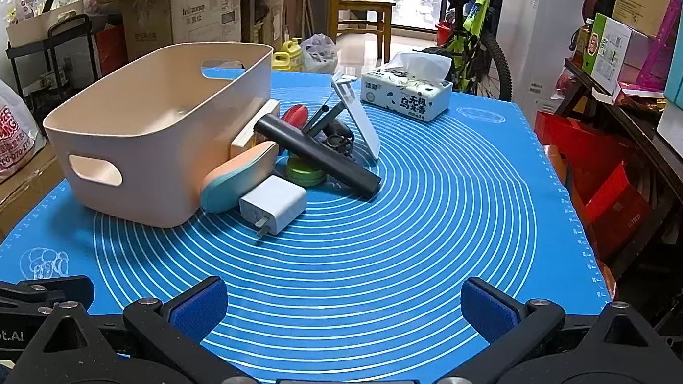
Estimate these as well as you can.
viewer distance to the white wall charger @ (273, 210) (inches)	14
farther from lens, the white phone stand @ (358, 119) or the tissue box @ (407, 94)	tissue box
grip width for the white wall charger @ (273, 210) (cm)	6
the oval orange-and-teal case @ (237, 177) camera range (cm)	35
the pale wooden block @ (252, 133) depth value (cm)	42
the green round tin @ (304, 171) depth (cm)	42
